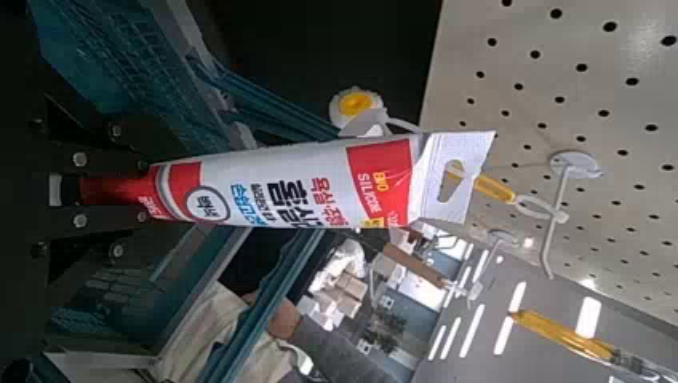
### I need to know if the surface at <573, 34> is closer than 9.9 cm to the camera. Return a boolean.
false

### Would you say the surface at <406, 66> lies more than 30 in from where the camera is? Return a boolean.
false

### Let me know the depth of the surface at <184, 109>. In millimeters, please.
290

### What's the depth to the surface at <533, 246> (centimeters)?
42

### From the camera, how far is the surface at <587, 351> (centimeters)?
36

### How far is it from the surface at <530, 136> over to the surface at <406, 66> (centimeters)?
12

